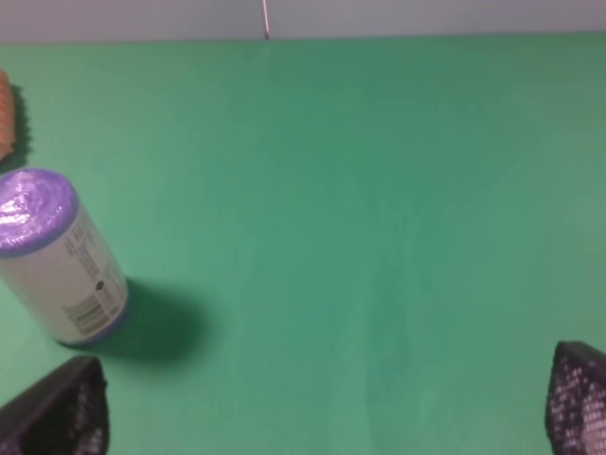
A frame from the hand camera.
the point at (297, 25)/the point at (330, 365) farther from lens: the point at (297, 25)
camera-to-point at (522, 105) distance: 553 mm
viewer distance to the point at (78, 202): 346 mm
